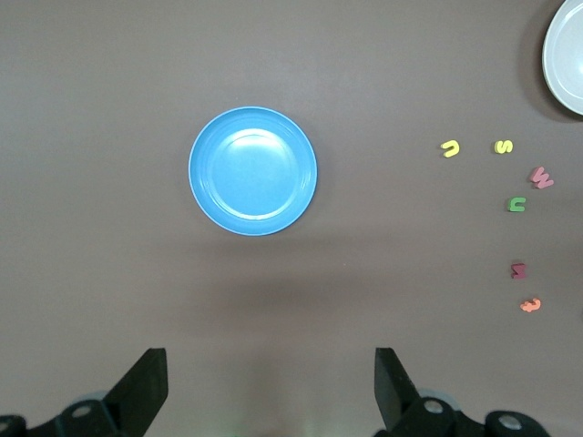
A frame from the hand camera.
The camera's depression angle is 80°.
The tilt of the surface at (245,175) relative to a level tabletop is 2°.
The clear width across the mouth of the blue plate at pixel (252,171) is 7.3 inches.
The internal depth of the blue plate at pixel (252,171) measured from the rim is 0.7 inches.
